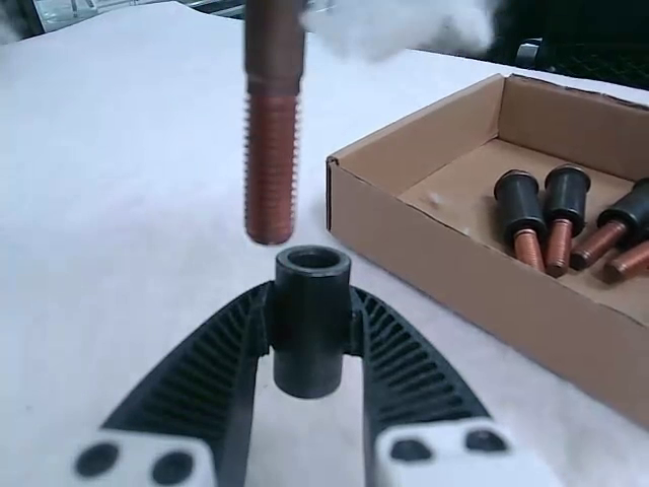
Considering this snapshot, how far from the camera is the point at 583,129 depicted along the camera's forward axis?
0.257 metres

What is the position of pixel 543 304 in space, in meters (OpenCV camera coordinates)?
(0.072, 0.021, 0.157)

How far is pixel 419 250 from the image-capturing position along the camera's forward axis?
0.186 metres

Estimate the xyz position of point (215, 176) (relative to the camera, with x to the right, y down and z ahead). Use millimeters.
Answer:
(-76, -44, 297)

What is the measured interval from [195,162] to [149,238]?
0.087 meters

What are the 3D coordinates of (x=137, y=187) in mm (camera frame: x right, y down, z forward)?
(-122, -36, 287)

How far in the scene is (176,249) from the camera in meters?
0.235

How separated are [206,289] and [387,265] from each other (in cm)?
8.4

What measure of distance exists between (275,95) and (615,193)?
0.233 meters

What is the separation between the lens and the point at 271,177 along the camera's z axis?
0.277 feet

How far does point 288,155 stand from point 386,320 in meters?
0.052

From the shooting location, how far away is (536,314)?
0.161 meters

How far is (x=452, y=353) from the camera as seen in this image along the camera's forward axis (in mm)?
177

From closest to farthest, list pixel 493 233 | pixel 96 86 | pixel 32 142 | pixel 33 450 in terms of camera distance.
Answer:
pixel 33 450
pixel 493 233
pixel 32 142
pixel 96 86

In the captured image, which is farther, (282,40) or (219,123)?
(219,123)

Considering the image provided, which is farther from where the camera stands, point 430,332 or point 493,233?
point 493,233

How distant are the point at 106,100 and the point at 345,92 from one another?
0.215 m

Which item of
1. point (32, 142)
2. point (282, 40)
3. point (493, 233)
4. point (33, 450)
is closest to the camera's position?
point (282, 40)

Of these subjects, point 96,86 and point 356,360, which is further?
point 96,86

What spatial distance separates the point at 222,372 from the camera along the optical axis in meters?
0.095

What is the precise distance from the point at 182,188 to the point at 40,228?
0.079m

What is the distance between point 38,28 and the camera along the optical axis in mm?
620

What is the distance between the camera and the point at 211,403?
0.287ft
